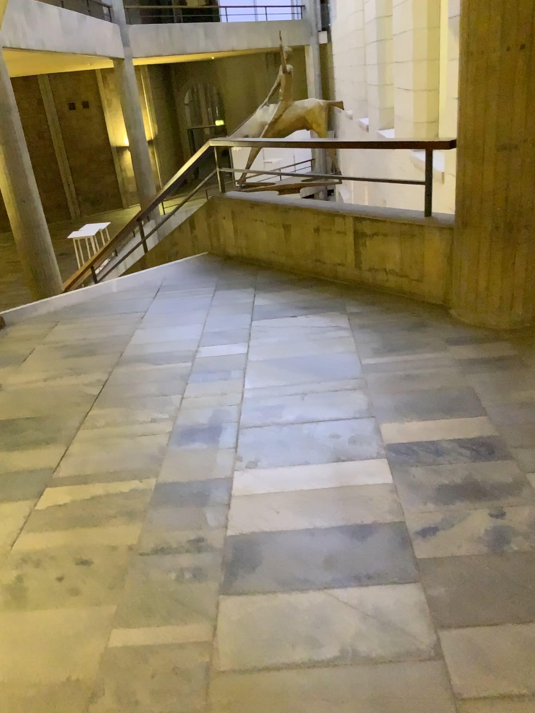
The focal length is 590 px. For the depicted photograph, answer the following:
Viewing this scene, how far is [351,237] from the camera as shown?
4008mm

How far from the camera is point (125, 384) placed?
123 inches

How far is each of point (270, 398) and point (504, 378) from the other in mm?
1084

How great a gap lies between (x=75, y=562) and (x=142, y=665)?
504mm

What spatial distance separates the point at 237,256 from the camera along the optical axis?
195 inches

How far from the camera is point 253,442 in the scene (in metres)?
2.48

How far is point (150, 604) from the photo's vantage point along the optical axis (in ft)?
5.78

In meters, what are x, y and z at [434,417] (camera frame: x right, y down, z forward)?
(0.71, 0.29, 2.50)

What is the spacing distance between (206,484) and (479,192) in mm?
1994

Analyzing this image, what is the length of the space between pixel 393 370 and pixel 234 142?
9.09 ft

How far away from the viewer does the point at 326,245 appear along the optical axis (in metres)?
4.21

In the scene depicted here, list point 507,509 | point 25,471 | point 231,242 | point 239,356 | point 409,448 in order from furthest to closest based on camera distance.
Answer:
point 231,242, point 239,356, point 25,471, point 409,448, point 507,509

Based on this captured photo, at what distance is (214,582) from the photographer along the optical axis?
182 cm

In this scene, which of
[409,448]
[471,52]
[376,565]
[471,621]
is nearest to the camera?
[471,621]

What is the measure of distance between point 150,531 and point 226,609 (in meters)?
0.46

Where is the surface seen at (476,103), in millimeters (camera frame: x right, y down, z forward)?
(1011, -1182, 2852)

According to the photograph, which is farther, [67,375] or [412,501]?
[67,375]

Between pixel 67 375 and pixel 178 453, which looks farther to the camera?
pixel 67 375

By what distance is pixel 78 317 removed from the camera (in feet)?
13.7

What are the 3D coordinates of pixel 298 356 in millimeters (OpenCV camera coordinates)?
(172, 42, 3189)

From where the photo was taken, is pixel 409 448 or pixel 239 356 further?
pixel 239 356

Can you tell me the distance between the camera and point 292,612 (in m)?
1.68

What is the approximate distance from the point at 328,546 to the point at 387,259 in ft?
7.66
